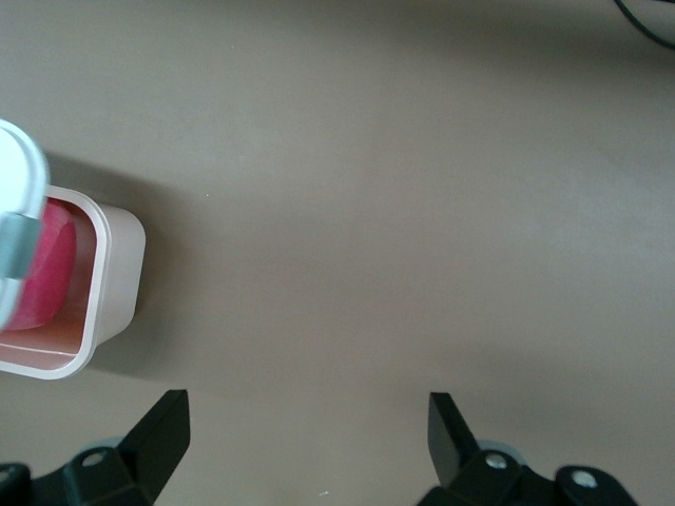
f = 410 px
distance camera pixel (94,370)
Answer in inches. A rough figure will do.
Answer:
about 25 in
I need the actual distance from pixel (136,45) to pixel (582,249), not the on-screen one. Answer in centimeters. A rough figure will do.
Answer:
about 73 cm
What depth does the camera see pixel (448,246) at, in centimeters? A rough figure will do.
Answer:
about 60 cm
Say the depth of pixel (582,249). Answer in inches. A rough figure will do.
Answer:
about 23 in
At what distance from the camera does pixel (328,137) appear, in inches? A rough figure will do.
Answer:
about 24 in
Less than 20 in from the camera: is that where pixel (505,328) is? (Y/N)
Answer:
N
